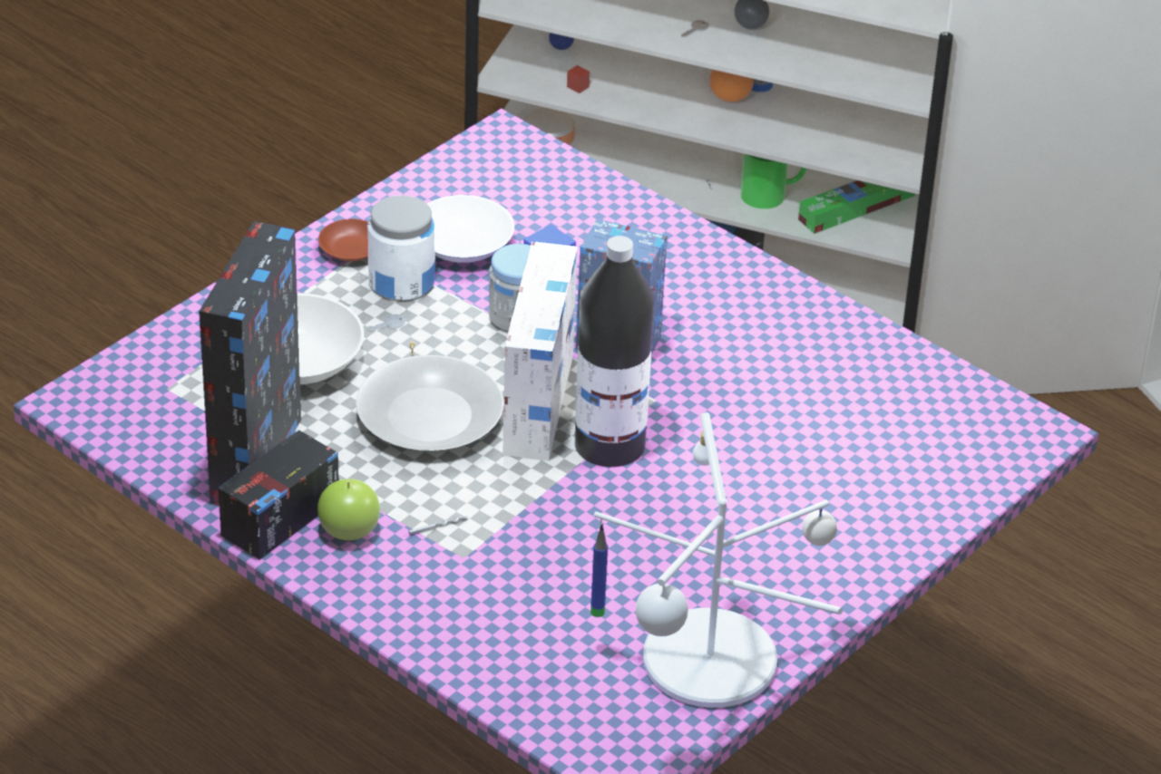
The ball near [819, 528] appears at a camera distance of 11.5 feet.
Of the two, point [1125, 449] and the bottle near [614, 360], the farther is point [1125, 449].
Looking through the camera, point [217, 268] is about 17.9 feet away.
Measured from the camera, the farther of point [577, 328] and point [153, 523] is point [153, 523].
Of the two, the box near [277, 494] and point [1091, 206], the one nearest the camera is the box near [277, 494].
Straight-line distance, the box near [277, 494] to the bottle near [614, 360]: 1.4 feet.
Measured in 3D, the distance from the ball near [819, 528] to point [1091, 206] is 5.5 feet.
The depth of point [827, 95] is 16.8 feet.
